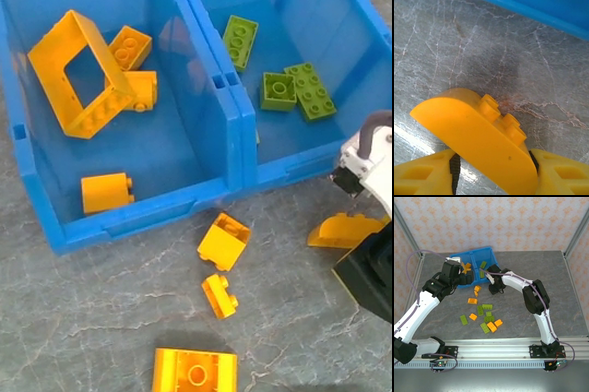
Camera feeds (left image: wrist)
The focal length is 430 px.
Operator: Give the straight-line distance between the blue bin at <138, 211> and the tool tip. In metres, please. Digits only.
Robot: 0.234
